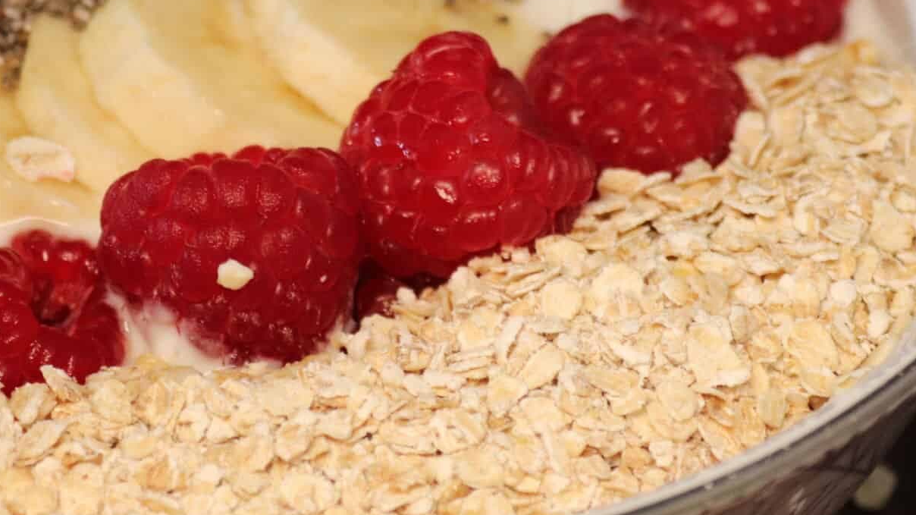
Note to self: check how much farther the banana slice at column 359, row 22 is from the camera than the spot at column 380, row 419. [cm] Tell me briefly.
Close to 4.4cm.
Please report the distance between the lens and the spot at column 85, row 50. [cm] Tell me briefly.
The camera is 30.2cm from the spot at column 85, row 50.
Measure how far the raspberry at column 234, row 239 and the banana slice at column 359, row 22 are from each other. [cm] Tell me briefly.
I'd say 4.2cm.
